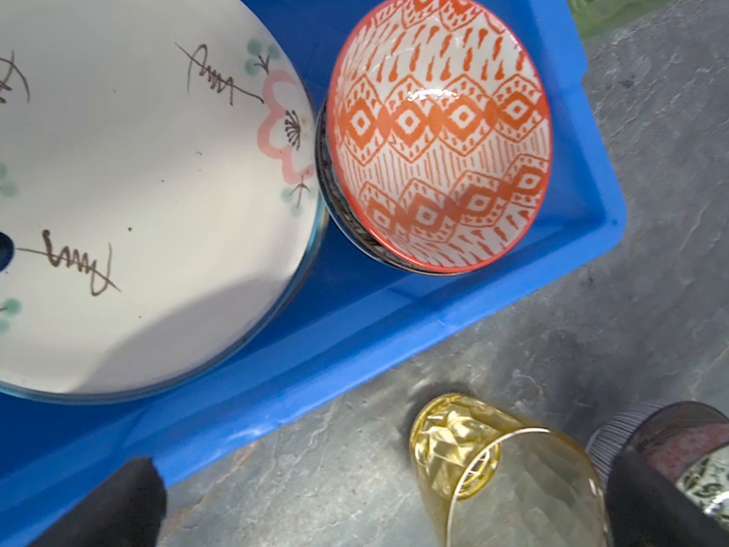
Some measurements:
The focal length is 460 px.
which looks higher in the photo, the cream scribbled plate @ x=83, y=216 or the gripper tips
the cream scribbled plate @ x=83, y=216
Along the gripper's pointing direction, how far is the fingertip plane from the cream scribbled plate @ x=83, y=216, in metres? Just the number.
0.141
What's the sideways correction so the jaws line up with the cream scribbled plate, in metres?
left 0.141
